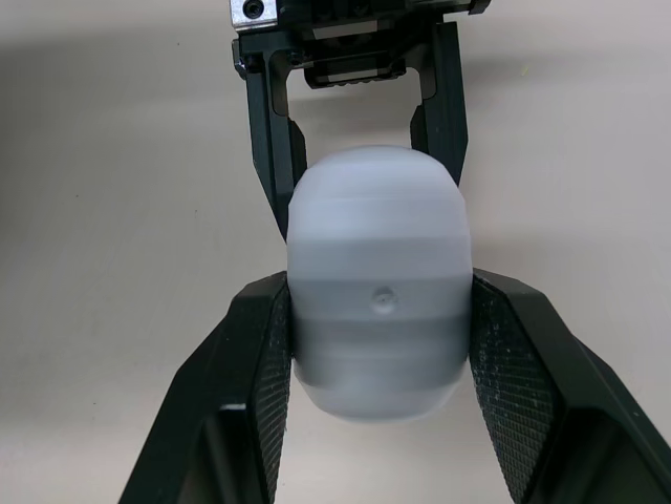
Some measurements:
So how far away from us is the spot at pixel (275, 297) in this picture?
about 78 mm
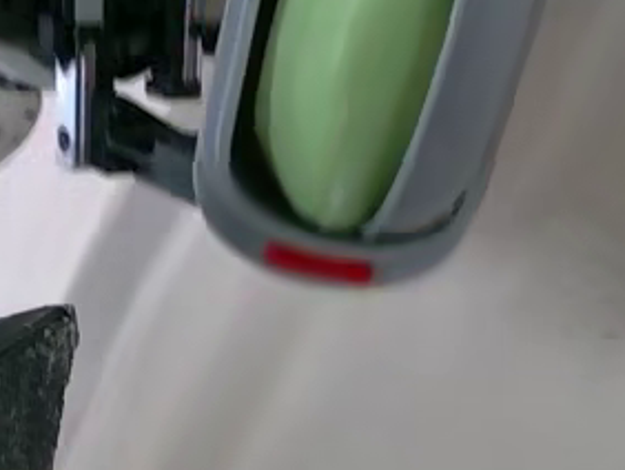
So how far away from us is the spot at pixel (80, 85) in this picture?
about 208 mm
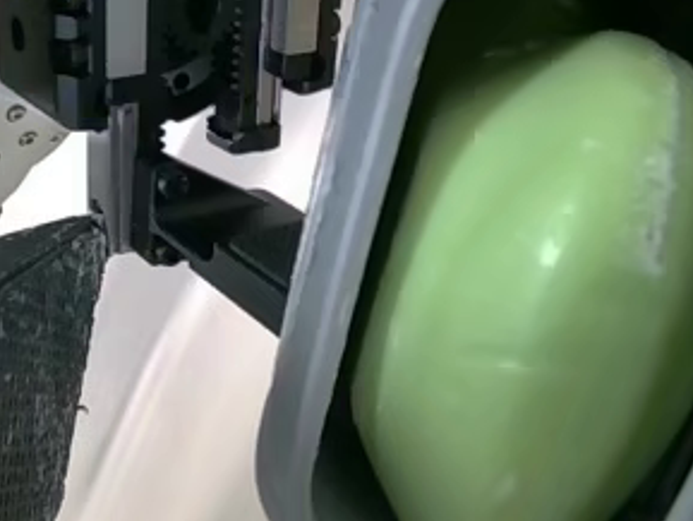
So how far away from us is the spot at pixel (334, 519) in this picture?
about 78 mm
